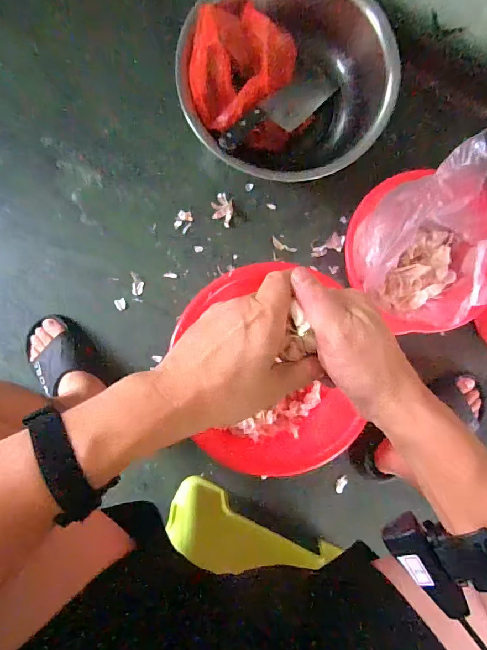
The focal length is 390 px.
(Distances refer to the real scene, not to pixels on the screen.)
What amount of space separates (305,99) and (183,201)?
298 mm

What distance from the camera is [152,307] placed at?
0.77m

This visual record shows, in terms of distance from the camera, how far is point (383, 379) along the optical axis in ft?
0.89

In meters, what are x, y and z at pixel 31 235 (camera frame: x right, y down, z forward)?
(-0.421, -0.177, 0.768)

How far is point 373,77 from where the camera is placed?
2.401ft

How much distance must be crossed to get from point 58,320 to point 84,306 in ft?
0.18

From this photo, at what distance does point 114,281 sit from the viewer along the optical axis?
759 millimetres

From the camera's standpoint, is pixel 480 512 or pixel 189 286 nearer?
pixel 480 512

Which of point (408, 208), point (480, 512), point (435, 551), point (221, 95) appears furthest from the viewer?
point (221, 95)

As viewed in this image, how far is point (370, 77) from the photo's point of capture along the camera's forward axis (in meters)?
0.73

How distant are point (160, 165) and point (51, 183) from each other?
222 millimetres

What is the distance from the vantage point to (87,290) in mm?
755

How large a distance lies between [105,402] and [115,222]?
587 millimetres

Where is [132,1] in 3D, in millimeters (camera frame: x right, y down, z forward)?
(-192, -555, 695)

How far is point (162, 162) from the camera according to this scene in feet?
2.56

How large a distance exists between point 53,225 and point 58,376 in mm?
305

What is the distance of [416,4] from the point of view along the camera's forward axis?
0.72m

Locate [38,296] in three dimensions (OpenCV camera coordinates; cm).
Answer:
(-39.8, -5.6, 75.0)

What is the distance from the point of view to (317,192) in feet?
2.57

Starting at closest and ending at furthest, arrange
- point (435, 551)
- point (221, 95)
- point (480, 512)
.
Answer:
1. point (480, 512)
2. point (435, 551)
3. point (221, 95)

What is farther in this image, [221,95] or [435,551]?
[221,95]

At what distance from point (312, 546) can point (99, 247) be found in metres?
0.71
